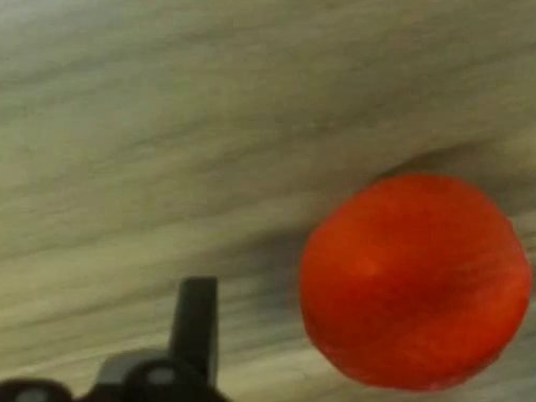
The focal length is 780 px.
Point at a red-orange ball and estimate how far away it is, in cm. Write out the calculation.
Pixel: (416, 281)
Edge pixels: (328, 360), (500, 210)
Span in the image = √((500 − 328)² + (360 − 210)²) = 228 px
Physical span ≈ 4.3 cm
Depth = focal length × physical span / span in the image = 780 × 4.3 / 228 = 14.7 cm
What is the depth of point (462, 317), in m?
0.138
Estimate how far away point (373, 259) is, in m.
0.135
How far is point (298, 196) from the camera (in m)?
0.177
